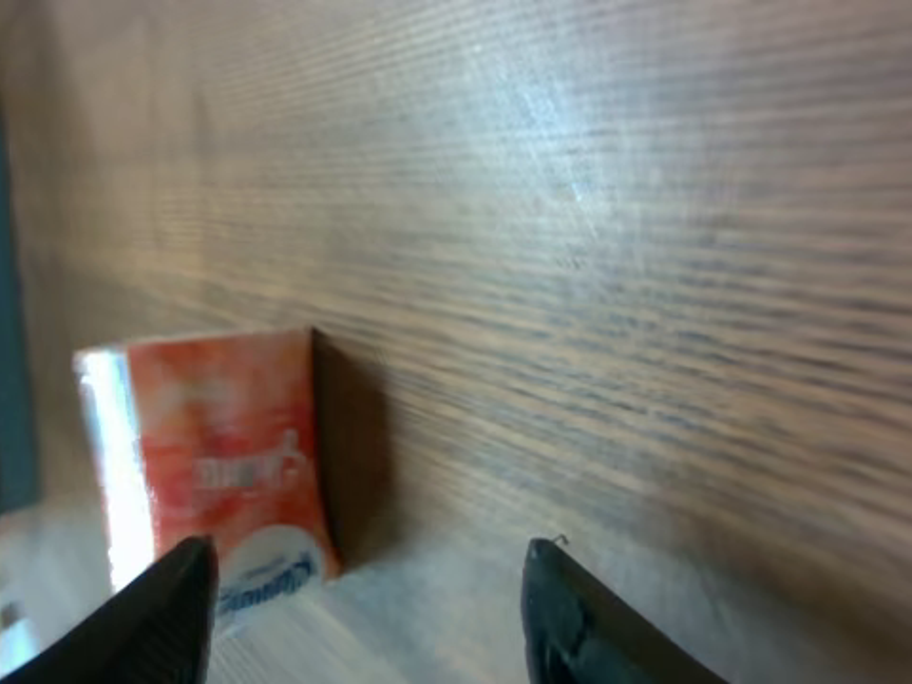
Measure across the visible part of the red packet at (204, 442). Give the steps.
True size ≈ 6.6 cm
Endpoints: (192, 338), (225, 623)
Size in the image = √((225 − 192)² + (623 − 338)²) = 287 px
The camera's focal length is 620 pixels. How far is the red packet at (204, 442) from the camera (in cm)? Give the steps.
Depth = focal length × true size ÷ size in the image = 620 × 6.6 ÷ 287 = 14.3 cm
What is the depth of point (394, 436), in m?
0.14
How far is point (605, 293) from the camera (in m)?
0.10
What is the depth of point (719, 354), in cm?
8.7
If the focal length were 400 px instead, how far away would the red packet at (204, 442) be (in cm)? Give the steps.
Depth = focal length × true size ÷ size in the image = 400 × 6.6 ÷ 287 = 9.2 cm
